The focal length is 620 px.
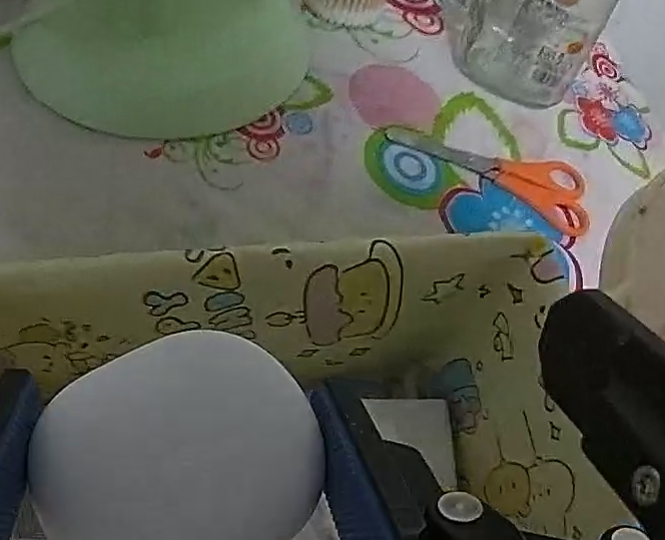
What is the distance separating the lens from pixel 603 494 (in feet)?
0.515

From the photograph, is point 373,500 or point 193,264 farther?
point 193,264

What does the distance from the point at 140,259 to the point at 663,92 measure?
0.691m

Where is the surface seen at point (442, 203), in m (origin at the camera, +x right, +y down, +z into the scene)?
(0.058, -0.033, 0.320)

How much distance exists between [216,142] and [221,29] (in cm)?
7.0

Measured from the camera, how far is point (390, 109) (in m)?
0.347

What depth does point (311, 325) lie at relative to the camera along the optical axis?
18.9 centimetres

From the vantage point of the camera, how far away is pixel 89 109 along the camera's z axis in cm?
28.9

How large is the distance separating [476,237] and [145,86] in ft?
0.650

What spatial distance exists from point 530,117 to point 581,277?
0.116 m

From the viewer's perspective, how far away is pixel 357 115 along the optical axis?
13.32 inches

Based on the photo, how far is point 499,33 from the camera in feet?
1.135

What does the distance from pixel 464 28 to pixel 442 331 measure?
0.789 ft

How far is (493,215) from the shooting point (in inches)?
12.80

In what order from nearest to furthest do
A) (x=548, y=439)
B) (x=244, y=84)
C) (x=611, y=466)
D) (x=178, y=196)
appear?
(x=611, y=466) → (x=548, y=439) → (x=178, y=196) → (x=244, y=84)

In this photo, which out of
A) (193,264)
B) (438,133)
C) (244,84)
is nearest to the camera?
(193,264)

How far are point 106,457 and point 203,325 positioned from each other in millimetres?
78

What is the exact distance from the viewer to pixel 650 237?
10.9 cm

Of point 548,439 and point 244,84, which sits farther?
point 244,84

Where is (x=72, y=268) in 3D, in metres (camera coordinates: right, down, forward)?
(-0.065, 0.000, 0.145)

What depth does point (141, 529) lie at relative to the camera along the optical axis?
0.309 ft

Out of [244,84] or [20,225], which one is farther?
[244,84]

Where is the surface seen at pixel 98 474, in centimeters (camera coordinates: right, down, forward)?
(-3.8, 3.6, 9.6)
